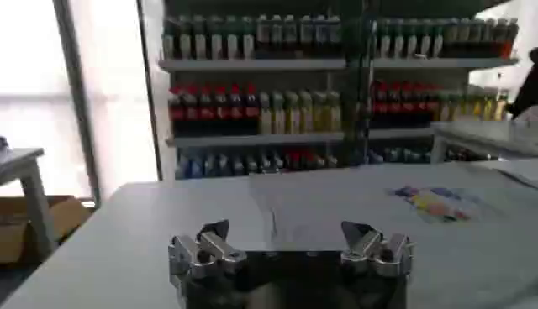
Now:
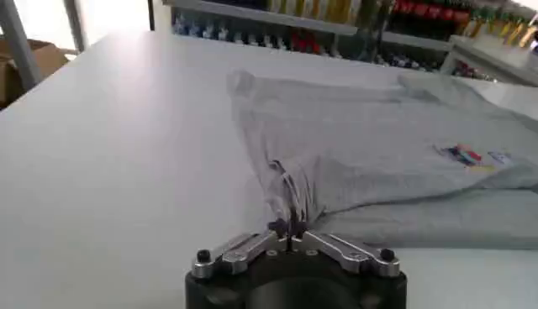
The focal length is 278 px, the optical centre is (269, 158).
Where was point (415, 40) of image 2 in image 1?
[400, 132]
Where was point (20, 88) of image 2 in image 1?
[36, 244]
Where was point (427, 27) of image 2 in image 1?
[406, 119]
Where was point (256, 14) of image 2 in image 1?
[251, 140]
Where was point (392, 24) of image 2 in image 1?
[374, 123]
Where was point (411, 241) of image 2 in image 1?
out of view
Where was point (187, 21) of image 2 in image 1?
[190, 155]
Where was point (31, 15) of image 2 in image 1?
[56, 175]
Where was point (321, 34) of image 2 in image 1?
[313, 143]
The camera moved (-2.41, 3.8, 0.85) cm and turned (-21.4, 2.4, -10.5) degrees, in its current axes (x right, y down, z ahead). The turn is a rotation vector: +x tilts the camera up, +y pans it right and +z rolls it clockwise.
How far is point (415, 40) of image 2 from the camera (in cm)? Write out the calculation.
In image 1: (400, 132)
Lens distortion: small
With the camera's turn undone = (400, 132) rotated by (21.4, -2.4, 10.5) degrees = (410, 47)
Shift in y = 47 − 40 = 7 px, too small to triangulate
Depth ≈ 133.6 cm
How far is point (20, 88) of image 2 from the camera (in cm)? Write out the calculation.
In image 1: (36, 244)
Lens distortion: small
With the camera's turn undone = (36, 244) rotated by (21.4, -2.4, 10.5) degrees = (17, 94)
Shift in y = 94 − 88 = 6 px, too small to triangulate
Depth ≈ 149.3 cm
